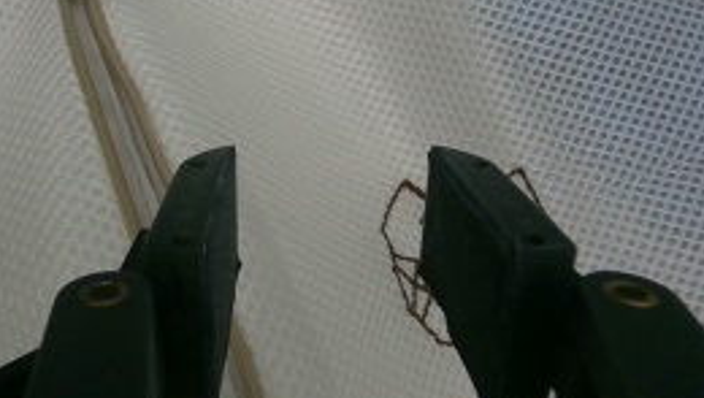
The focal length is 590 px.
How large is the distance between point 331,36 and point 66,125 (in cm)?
9.9

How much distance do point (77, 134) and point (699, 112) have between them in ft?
0.68

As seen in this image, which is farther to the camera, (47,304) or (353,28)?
(353,28)

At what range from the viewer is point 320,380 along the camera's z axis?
18.6 centimetres

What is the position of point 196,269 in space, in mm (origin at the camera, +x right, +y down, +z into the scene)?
(-20, 9, 73)

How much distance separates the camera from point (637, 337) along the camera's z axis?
0.07 meters

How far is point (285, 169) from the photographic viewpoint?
198 mm

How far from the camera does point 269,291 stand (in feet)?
0.61

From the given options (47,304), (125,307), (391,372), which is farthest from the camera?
(391,372)

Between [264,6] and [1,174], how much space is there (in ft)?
0.35

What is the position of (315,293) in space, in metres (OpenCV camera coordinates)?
(-0.012, 0.030, 0.192)

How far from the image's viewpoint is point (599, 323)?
0.07m

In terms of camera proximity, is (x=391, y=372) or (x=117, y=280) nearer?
(x=117, y=280)

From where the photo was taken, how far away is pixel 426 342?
0.20 metres

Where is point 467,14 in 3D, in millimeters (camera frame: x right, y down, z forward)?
(40, -65, 210)

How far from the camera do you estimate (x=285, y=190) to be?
0.644 ft

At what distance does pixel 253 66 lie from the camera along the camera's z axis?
203 mm

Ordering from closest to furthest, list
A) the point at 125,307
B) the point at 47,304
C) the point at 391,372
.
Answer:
1. the point at 125,307
2. the point at 47,304
3. the point at 391,372

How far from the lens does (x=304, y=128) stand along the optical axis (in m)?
0.20

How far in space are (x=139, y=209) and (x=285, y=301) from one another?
0.177 feet

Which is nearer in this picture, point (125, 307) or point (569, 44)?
point (125, 307)

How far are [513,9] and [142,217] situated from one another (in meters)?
0.14

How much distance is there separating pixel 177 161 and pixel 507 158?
0.374ft
